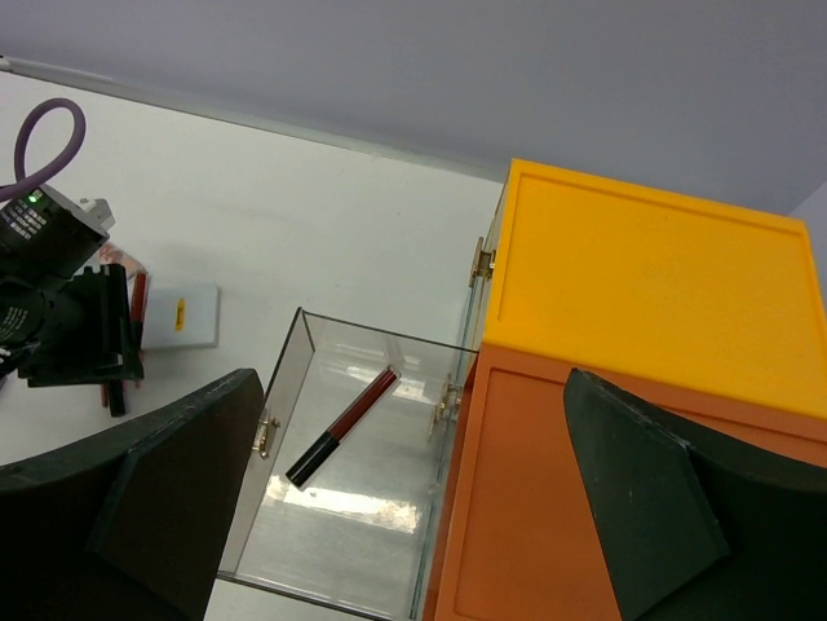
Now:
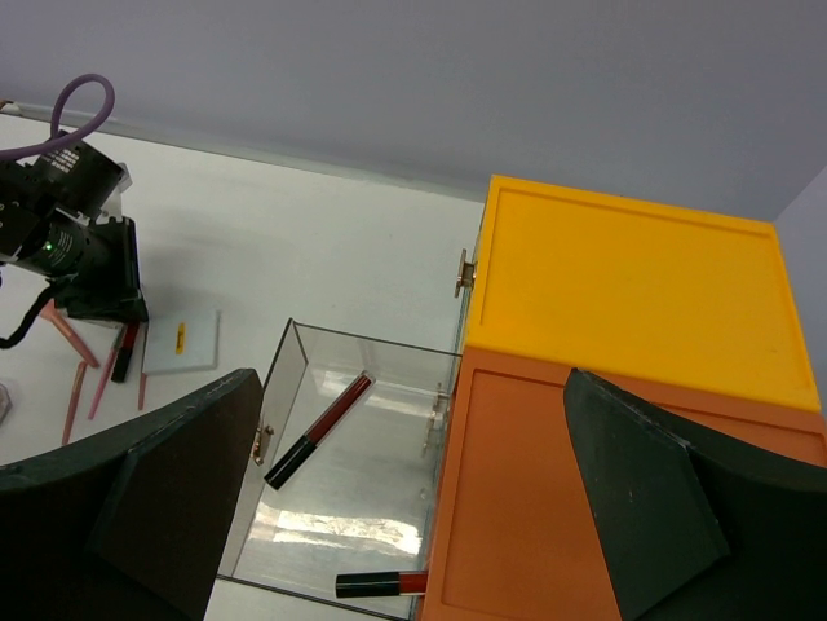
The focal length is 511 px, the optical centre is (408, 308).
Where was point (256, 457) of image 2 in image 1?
[262, 451]
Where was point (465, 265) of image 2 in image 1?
[482, 254]
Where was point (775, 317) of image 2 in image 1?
[803, 322]
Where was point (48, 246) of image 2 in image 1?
moved
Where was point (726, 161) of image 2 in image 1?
[750, 148]
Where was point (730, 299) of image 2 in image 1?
[757, 301]
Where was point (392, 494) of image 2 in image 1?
[394, 481]
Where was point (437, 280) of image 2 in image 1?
[445, 261]
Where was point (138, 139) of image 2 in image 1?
[138, 102]
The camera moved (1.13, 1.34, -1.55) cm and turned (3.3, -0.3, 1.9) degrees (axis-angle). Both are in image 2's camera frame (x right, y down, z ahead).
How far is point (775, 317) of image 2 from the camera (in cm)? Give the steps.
Same point in image 1: (803, 322)
Lens distortion: small
Corrected for the turn = (803, 322) rotated by (-3.3, 0.3, -1.9) degrees = (809, 338)
Disparity in x = 809 - 775 = 34 px
Pixels from centre = 809 - 408 = 401 px
Depth = (focal length * move right - pixels from centre * move ahead) / disparity = (511 * 1.13 - 401 * (-1.55)) / 34 = (577.43 - (-621.55)) / 34 = 1198.98 / 34 = 35.3 cm
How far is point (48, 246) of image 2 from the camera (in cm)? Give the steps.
Same point in image 1: it moved, so can't triangulate
Depth by eye ~ 40.8 cm
